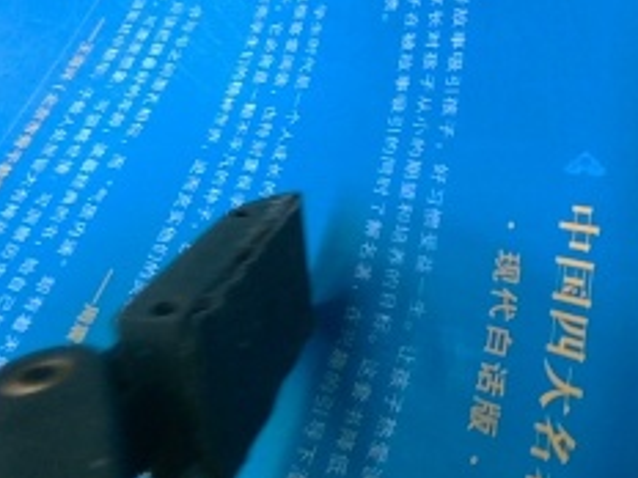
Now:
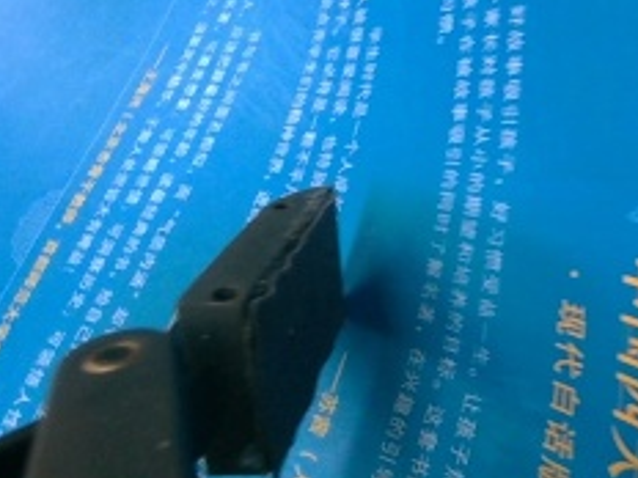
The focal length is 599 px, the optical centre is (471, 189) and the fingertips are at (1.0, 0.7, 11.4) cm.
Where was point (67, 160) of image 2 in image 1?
out of view
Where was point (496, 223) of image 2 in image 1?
[435, 184]
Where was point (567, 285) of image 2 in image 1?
[504, 236]
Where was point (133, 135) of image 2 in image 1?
[64, 106]
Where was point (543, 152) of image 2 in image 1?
[484, 114]
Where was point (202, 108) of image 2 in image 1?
[138, 80]
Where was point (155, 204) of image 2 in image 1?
[86, 174]
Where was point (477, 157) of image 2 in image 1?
[418, 124]
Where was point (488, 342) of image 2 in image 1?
[424, 295]
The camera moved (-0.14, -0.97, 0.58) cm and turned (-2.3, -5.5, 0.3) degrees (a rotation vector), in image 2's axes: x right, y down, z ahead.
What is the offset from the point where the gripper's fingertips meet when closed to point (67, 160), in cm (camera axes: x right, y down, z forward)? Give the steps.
Same point in image 1: out of view, so can't triangulate
Depth by eye ≈ 14.1 cm
Right of the camera = (x - centre x) · depth / focal length = (67 - 471) · 14.1 / 599 = -9.5 cm
Down from the camera = (y - centre y) · depth / focal length = (160 - 189) · 14.1 / 599 = -0.7 cm
From the fingertips = (right, down, depth) - fingertips = (-9.5, -0.7, 14.1) - (1.0, 0.7, 11.4) = (-10.5, -1.4, 2.7) cm
Between the fingers? no
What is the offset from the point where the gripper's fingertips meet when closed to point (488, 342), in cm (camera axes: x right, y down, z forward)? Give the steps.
Same point in image 1: (424, 295)
Lens distortion: small
With the camera's turn undone = (424, 295) rotated by (2.3, 5.5, -0.3) degrees = (482, 270)
Shift in y = 270 - 342 = -72 px
Pixels from centre = 270 - 189 = 81 px
Depth = (focal length · move down - pixels from centre · move ahead) / shift = (599 · (-0.97) - 81 · 0.58) / (-72) = (-581.03 - 46.98) / (-72) = -628.01 / (-72) = 8.7 cm
Right of the camera = (x - centre x) · depth / focal length = (488 - 471) · 8.7 / 599 = 0.2 cm
Down from the camera = (y - centre y) · depth / focal length = (342 - 189) · 8.7 / 599 = 2.2 cm
From the fingertips = (right, down, depth) - fingertips = (0.2, 2.2, 8.7) - (1.0, 0.7, 11.4) = (-0.8, 1.5, -2.7) cm
Between the fingers? maybe
